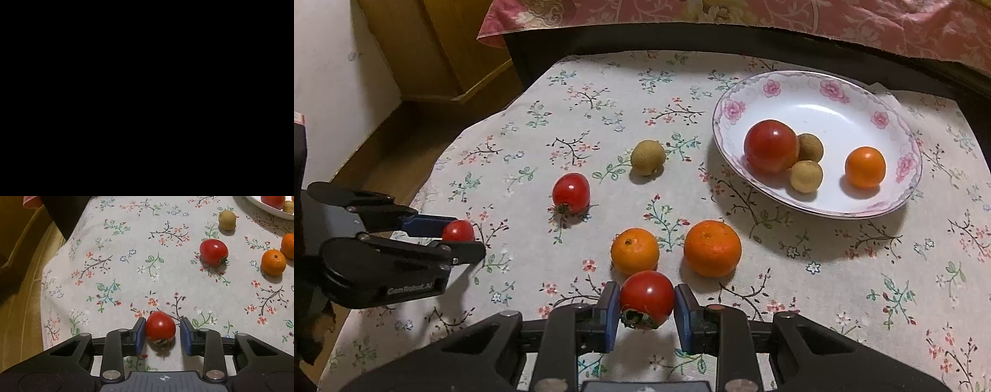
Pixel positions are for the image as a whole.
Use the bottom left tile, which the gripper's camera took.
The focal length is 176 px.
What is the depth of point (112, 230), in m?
0.257
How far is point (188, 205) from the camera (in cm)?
27.2
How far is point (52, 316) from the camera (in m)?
0.194
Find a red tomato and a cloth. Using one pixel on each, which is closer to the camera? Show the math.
Red tomato: pixel (161, 329), depth ≈ 13.8 cm
Cloth: pixel (117, 264), depth ≈ 22.0 cm
Depths: 13.8 < 22.0
Closer to the camera: red tomato
